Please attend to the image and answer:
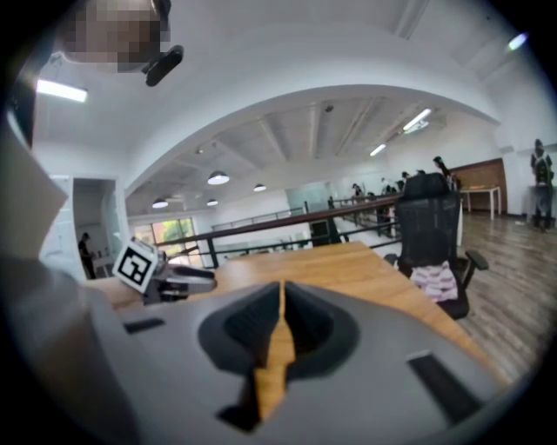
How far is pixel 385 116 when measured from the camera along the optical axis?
109.68 inches

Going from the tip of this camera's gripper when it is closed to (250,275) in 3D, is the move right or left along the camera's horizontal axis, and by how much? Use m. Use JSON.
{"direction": "left", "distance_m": 0.168}

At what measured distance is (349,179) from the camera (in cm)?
593.3

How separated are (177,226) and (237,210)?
327.8 centimetres

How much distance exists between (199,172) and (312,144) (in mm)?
4952

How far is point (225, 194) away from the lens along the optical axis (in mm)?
6947

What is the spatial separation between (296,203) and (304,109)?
4.318 metres

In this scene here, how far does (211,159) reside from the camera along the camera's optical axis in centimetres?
441.5

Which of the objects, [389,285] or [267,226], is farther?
[267,226]

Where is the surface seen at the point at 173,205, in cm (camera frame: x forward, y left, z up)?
(493.8, 492.8, 61.1)

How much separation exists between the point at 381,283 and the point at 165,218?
23.116 ft

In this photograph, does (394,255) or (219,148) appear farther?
(219,148)

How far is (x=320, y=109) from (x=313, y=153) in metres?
2.914

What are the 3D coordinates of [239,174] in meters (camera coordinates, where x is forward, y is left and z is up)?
(6.518, 2.246, 2.355)

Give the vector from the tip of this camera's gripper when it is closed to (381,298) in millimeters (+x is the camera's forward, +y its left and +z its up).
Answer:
(202, -309, -191)

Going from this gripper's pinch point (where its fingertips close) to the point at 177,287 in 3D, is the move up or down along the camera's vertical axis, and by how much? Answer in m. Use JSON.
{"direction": "down", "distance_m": 0.069}

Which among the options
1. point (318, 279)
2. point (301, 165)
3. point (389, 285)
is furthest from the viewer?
point (301, 165)

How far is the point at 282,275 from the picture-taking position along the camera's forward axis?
61.1 centimetres

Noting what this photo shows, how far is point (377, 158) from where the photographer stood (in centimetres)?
547.5

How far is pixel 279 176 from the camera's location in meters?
6.527

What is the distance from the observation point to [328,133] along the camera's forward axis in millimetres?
4218

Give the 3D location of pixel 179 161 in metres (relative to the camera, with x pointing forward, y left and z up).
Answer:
(3.632, 3.541, 1.995)

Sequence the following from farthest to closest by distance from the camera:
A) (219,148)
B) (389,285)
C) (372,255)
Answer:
(219,148), (372,255), (389,285)

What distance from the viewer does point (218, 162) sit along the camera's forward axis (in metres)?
4.776

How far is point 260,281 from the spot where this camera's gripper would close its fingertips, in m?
0.548

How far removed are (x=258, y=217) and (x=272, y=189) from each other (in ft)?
5.430

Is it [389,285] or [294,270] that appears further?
[294,270]
